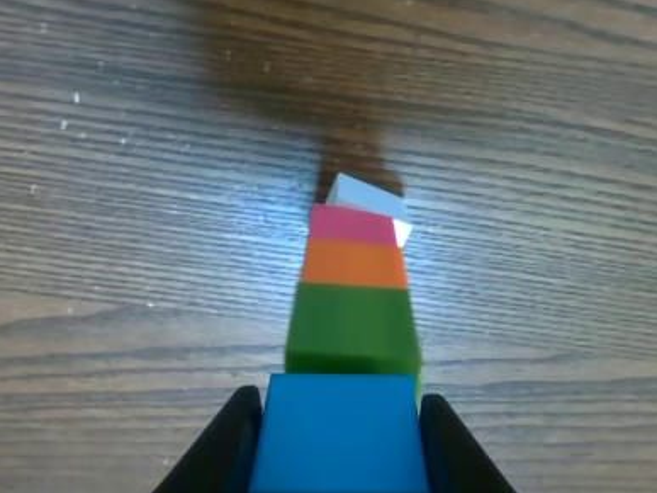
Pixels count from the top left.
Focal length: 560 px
How far does the camera sit from the blue cube seen at [340, 466]?
0.075 m
How far does the camera sit from pixel [77, 293]?
0.219 m
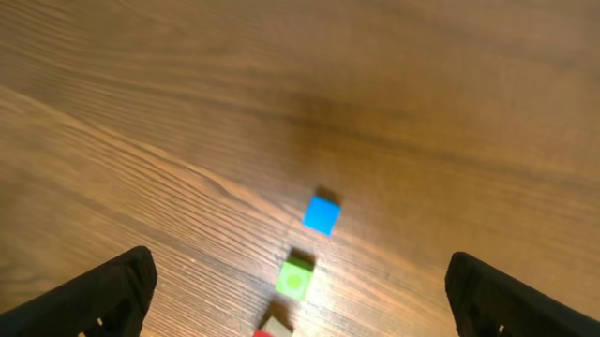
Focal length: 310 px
How far does the camera sit from the blue cube seen at [322, 214]?
0.262 m
How far does the camera sit from pixel [415, 44]?
0.289 m
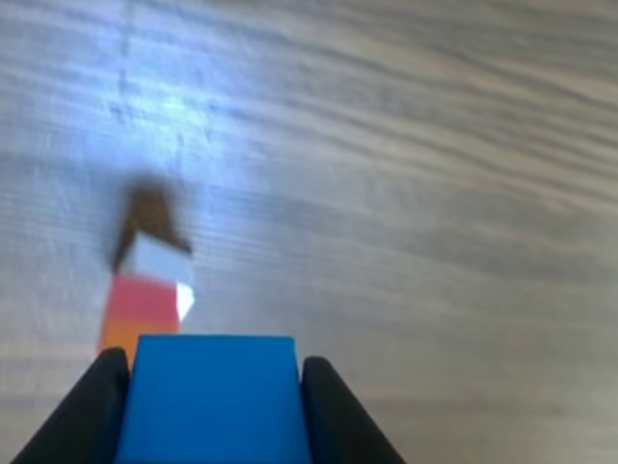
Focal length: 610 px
How far does the camera sit from the blue cube seen at [212, 435]?
0.076 m
How far does the camera sit from pixel [533, 383]?
0.335 m
